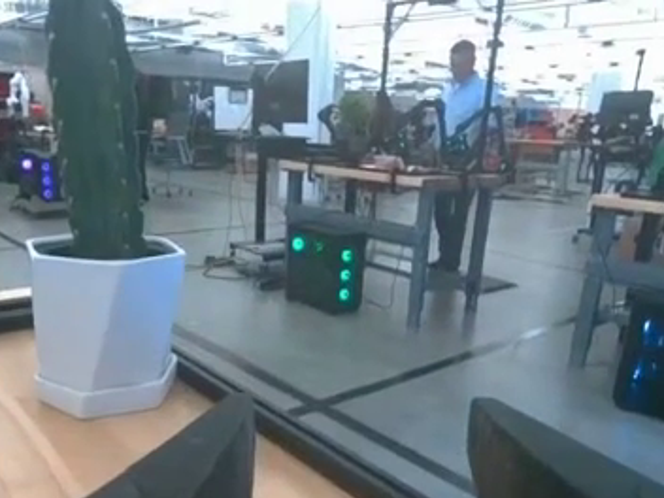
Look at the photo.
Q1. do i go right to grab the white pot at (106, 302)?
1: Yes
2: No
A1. 2

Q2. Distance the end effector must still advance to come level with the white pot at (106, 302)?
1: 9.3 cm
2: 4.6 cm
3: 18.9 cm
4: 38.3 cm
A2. 4

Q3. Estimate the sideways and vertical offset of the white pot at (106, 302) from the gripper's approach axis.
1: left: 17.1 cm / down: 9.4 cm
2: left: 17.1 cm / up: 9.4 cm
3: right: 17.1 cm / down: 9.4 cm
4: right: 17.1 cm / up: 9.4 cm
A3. 1

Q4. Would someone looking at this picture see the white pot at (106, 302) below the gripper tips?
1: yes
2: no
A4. 2

